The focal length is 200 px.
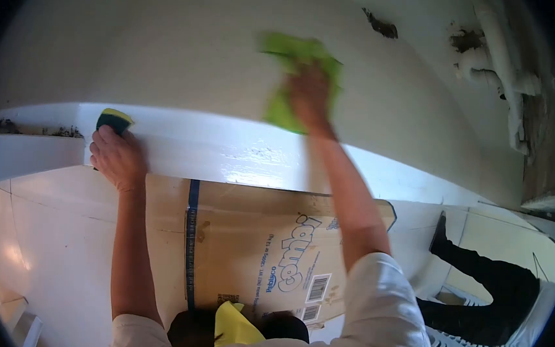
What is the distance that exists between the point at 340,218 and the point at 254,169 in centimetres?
17.8

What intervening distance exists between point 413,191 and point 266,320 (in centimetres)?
66.4

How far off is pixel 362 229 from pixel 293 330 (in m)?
0.490

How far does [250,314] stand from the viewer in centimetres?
50.8

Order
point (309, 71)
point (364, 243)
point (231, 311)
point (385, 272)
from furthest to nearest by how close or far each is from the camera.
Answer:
point (231, 311) → point (309, 71) → point (364, 243) → point (385, 272)

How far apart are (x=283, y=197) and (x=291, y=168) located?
94 mm

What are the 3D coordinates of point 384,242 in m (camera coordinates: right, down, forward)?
(0.164, 0.103, 0.260)

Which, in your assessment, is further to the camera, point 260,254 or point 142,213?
point 260,254

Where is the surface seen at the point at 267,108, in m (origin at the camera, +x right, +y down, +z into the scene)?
(-0.018, -0.122, 0.360)

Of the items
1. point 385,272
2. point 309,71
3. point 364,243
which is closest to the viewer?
point 385,272

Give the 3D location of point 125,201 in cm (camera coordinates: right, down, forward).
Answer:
(-23.7, 4.1, 24.3)

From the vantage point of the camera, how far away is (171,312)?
40.0 cm

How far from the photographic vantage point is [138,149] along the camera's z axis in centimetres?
27.8

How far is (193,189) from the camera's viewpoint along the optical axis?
0.378 meters

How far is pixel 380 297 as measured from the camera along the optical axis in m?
0.173

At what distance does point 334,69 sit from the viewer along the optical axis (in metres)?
0.385

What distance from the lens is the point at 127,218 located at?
0.238m

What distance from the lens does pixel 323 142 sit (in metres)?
0.363

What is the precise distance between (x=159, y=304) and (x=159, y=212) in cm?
26.6

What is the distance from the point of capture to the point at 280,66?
35.4 cm

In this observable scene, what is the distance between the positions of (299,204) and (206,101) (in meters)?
0.315

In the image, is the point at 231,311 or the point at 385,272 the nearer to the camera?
the point at 385,272
